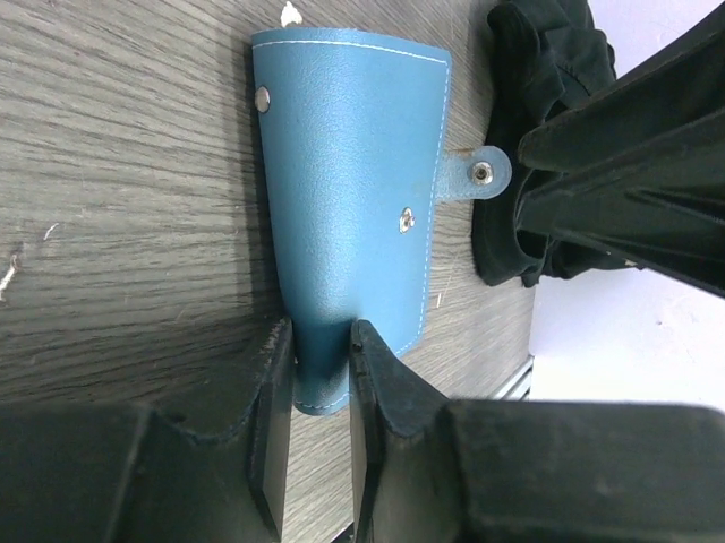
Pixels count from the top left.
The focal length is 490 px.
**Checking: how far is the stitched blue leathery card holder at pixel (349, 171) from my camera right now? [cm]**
12.7

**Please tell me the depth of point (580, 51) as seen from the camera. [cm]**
31.3

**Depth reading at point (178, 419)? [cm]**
7.4

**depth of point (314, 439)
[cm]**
18.0

